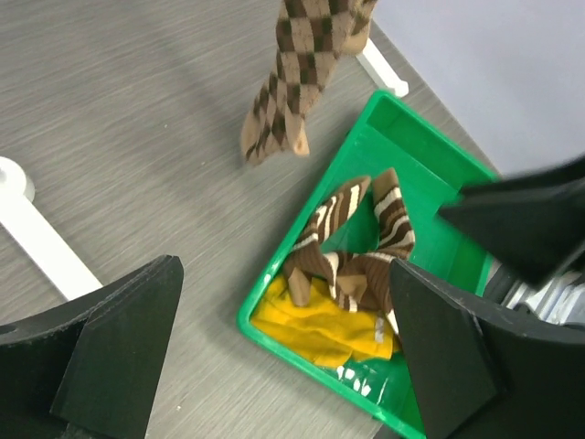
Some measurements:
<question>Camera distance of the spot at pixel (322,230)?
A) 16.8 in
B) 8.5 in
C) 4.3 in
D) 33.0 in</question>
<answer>A</answer>
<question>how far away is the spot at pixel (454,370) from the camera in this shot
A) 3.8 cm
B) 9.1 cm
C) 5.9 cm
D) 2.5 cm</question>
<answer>B</answer>
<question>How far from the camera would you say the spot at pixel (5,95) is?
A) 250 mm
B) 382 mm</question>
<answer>B</answer>
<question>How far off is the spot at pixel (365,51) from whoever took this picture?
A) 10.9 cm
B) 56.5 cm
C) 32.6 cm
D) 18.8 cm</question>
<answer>B</answer>
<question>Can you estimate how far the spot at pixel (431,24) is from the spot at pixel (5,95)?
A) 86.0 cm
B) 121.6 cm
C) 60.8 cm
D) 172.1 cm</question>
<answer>C</answer>
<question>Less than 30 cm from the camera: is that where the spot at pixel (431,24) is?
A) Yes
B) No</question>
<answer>B</answer>
